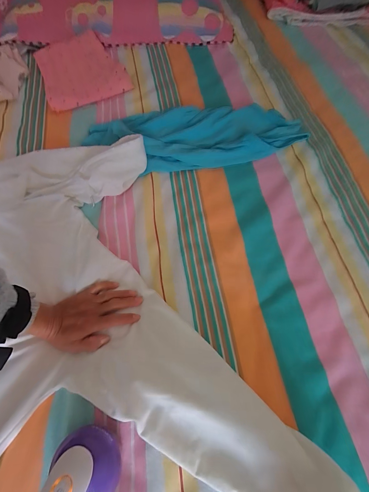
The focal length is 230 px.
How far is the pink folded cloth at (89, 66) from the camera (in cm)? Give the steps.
Opposite edges: (46, 98), (125, 69)
Actual size ≈ 22.2 cm
Size in the image = √((125 - 46)² + (98 - 69)²) = 84 px
Distance = focal length × actual size / size in the image = 230 × 22.2 / 84 = 60.8 cm
